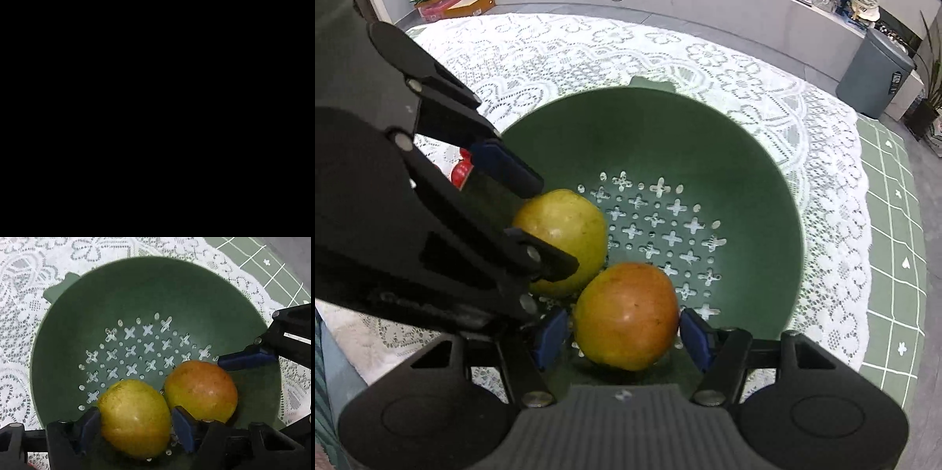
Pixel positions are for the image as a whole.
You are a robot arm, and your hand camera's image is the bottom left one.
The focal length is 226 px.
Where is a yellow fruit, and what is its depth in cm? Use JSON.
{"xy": [135, 419], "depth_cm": 14.9}
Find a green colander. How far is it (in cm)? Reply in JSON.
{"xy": [195, 292], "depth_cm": 21.0}
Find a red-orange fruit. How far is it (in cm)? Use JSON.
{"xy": [201, 390], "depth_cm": 17.7}
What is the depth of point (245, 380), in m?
0.195
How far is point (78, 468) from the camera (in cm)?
6.5
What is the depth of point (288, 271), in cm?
31.6
